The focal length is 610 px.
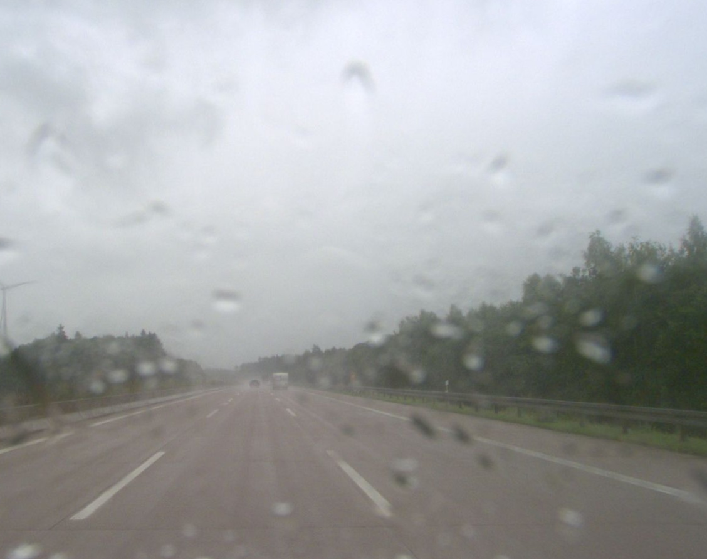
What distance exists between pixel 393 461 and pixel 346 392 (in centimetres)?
4995

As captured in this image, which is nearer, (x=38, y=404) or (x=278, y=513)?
(x=278, y=513)

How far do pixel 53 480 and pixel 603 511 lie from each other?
7.30 metres

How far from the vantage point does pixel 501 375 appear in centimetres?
6054

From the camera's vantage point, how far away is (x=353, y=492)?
25.1 feet

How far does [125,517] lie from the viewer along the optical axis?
6033 mm

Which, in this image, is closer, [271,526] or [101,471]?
[271,526]

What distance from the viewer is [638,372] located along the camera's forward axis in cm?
4370

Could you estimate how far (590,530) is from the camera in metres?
5.96

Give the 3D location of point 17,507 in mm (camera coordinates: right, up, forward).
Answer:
(-3997, -2634, 6354)

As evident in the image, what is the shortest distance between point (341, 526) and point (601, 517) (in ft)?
9.03

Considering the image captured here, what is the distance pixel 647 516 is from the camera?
6713 millimetres

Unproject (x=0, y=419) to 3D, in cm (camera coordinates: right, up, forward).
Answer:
(-933, -355, 1438)

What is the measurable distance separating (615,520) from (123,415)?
71.8ft

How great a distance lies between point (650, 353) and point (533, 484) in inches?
1465

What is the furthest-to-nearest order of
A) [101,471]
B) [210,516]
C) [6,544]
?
[101,471] > [210,516] > [6,544]

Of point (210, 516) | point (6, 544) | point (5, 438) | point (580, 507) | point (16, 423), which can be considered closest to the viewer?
point (6, 544)

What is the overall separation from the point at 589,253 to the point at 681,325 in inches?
737

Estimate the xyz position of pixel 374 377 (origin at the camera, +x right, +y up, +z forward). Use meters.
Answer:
(1.60, -9.67, 60.25)

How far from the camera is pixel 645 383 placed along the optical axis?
4251cm

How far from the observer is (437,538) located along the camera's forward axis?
548 centimetres

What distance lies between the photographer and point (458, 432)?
53.5ft

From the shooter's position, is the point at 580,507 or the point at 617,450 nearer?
the point at 580,507
